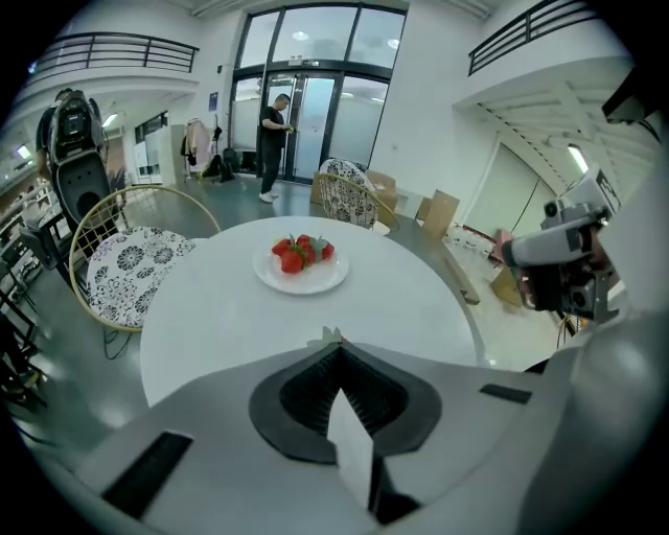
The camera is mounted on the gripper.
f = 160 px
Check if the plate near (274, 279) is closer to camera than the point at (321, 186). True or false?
true
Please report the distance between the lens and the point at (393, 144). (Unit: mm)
2377 mm
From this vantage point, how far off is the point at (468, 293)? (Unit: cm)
159.0 cm
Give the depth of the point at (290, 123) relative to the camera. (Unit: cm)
254.6 cm
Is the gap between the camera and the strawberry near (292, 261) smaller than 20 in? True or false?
true
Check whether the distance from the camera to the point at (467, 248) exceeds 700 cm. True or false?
false
